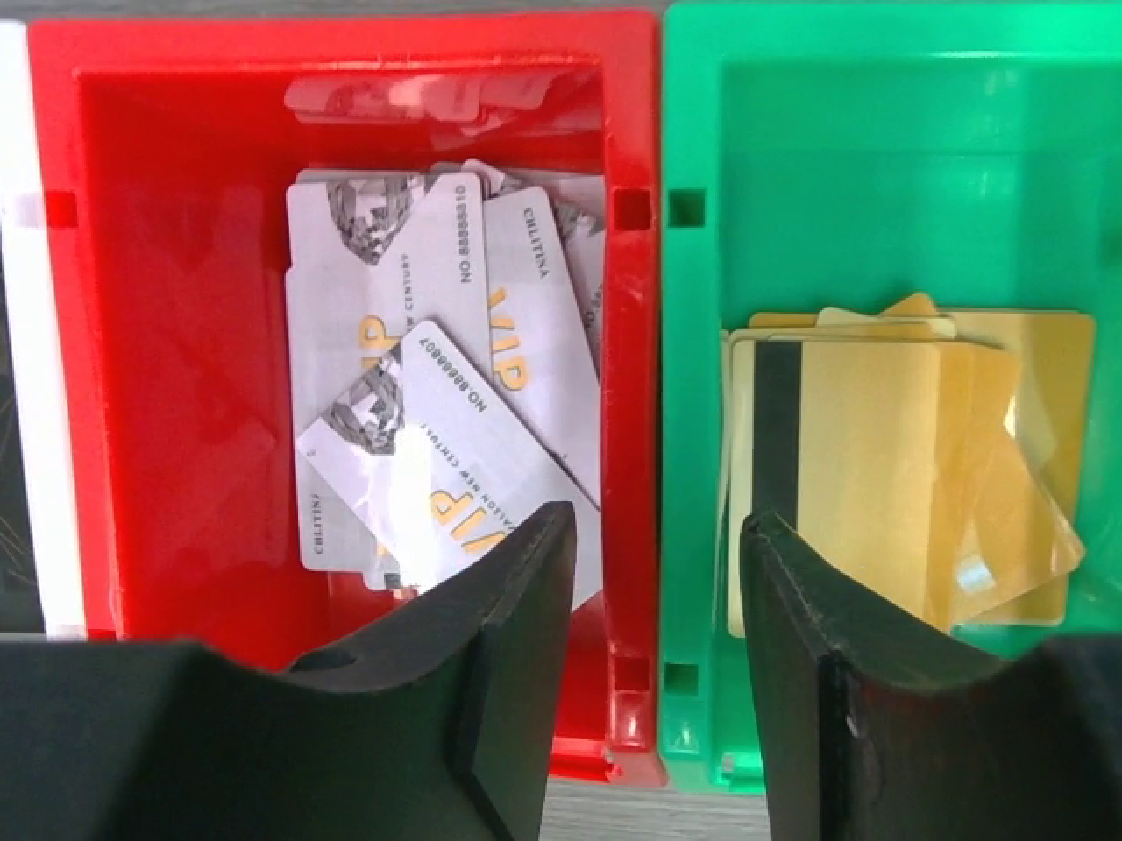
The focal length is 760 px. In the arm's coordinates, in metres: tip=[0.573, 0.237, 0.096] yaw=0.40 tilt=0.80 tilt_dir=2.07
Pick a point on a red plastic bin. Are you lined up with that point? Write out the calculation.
Red plastic bin: pixel (177, 141)
Where the gripper would land if lowered straight down: (652, 521)
Error right in the image ≈ -0.105 m
Error up in the image ≈ 0.079 m
Image right, in the arm's axes = (cos(yaw), sin(yaw)) = (cos(0.40), sin(0.40)) = (0.921, 0.389)
Image up, in the arm's axes = (-sin(yaw), cos(yaw)) = (-0.389, 0.921)
Move = error right × image right + error up × image up = -0.105 × (0.921, 0.389) + 0.079 × (-0.389, 0.921) = (-0.127, 0.032) m
Goal = tip + move = (0.573, 0.237) + (-0.127, 0.032) = (0.446, 0.269) m
Length of the move = √((-0.127)² + 0.032²) = 0.131 m
Lined up (within 0.02 m)? 0.131 ≥ 0.02, so no
